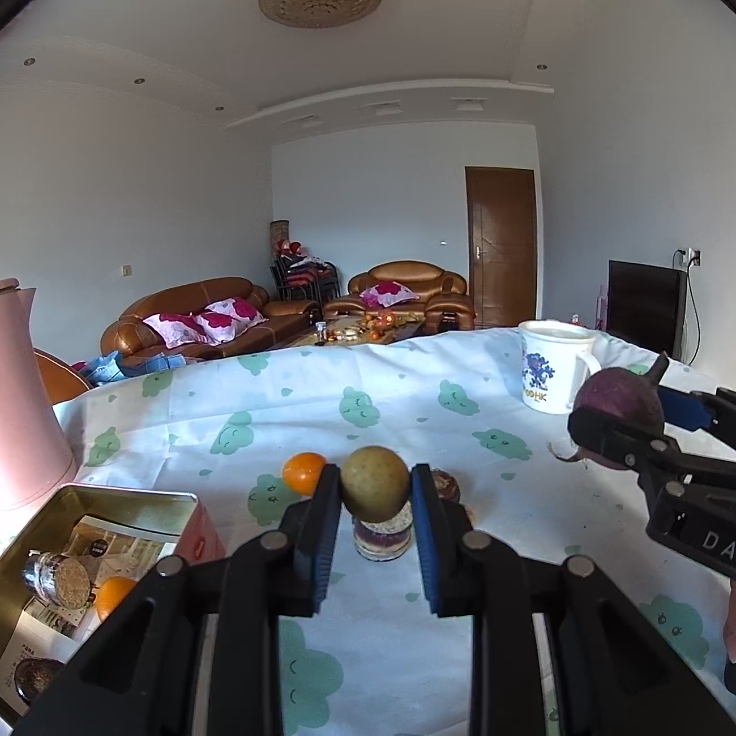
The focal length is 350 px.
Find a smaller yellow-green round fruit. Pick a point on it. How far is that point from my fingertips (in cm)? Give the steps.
Where the fingertips would meet: at (374, 477), depth ~ 13.1 cm
Smaller yellow-green round fruit: at (373, 474), depth ~ 10.7 cm
Ahead = object depth - fingertip depth = 10.7 - 13.1 = -2.4 cm
Right of the fingertips ~ 0.0 cm
Down from the fingertips ~ -0.7 cm
Distance = sqrt(ahead**2 + right**2 + down**2) = sqrt((-2.4)**2 + 0.0**2 + (-0.7)**2) = 2.5 cm
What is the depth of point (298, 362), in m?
0.42
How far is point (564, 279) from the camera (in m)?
3.14
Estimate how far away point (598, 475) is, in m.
0.26
